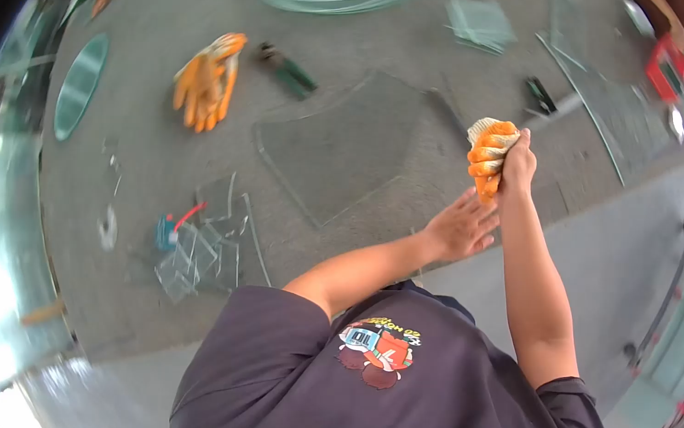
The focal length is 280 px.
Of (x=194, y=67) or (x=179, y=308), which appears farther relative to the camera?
(x=179, y=308)

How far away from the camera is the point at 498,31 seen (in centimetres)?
48.3

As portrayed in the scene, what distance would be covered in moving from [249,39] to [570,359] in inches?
33.64

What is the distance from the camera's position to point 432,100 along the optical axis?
54.1cm

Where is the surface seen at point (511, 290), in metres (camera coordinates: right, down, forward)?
(0.235, 0.105, 0.335)

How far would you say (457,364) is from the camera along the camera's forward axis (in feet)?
0.840

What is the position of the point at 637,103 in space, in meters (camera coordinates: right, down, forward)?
(0.857, -0.382, 0.445)

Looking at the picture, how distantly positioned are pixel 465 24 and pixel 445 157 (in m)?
0.318

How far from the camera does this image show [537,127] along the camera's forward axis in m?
0.505

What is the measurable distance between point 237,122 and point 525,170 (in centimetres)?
58.1

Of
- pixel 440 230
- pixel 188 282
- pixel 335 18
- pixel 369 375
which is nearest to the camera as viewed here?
pixel 369 375

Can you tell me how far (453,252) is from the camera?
0.476 m

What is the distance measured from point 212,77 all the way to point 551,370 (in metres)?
0.821

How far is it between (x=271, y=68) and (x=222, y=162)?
0.239 m

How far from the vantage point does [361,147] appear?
0.569 meters

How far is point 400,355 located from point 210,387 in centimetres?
17.4

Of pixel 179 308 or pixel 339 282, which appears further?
pixel 179 308

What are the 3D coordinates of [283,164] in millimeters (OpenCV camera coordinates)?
(-125, -105, 590)

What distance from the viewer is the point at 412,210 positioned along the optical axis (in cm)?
56.1

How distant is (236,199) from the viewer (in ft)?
1.985

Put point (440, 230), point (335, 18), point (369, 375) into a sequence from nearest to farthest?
1. point (369, 375)
2. point (440, 230)
3. point (335, 18)

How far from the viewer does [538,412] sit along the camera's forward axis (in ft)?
0.591
